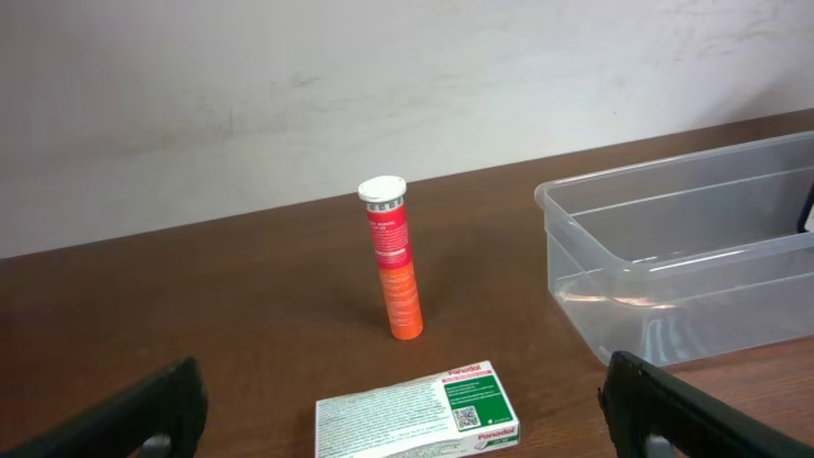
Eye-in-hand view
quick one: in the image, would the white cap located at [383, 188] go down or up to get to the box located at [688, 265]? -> down
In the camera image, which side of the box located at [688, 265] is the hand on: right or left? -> left
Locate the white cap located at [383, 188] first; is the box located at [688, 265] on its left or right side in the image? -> right
